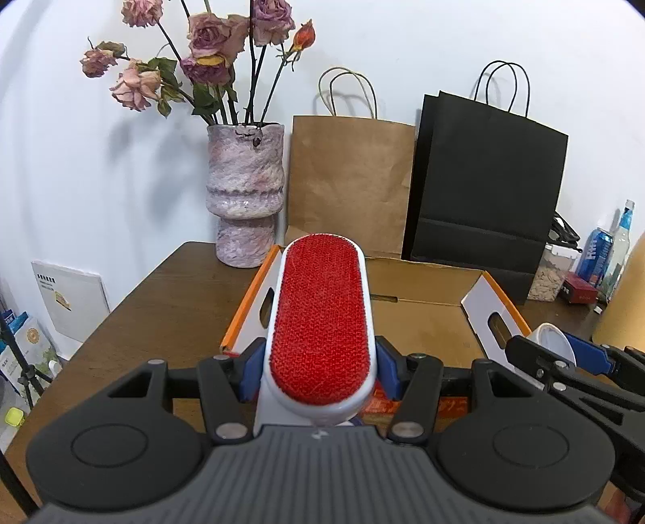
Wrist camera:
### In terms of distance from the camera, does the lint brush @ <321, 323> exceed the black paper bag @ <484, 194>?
No.

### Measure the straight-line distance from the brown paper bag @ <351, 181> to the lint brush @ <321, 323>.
About 37.3cm.

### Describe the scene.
A black gripper holds a white brush with a red fabric pad above a dark wooden table, with an open cardboard box behind it. Further back are a stone-like vase of dried roses, two paper bags and some small containers and bottles. A white wall fills the background.

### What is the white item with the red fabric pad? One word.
Brush

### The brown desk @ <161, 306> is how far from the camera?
About 39.2cm.

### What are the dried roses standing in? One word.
Vase

